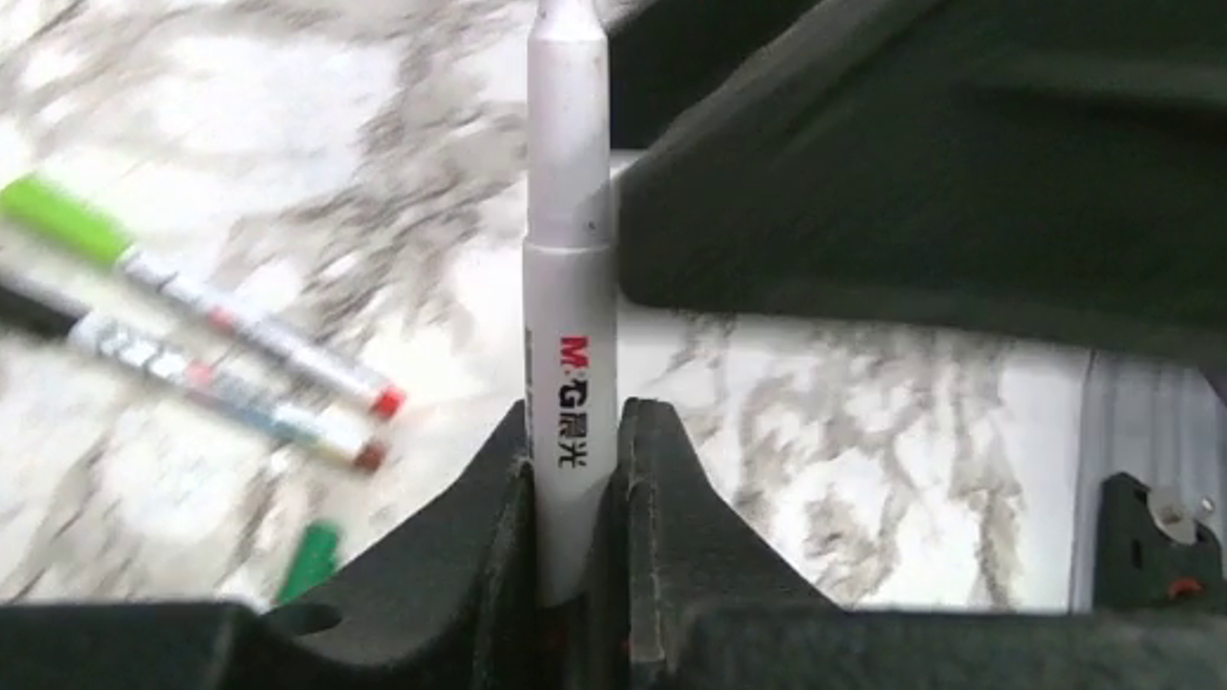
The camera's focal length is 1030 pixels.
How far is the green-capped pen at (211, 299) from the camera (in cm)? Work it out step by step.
Real size: about 13.9 cm
Opposite edges: (6, 189), (402, 401)
Size in pixels = sqrt((402 - 6)^2 + (401 - 189)^2) = 449 px
Depth = focal length * real size / size in pixels = 1030 * 13.9 / 449 = 31.9 cm
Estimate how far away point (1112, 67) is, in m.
0.08
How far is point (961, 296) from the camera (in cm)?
9.1
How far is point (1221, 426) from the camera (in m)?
0.58
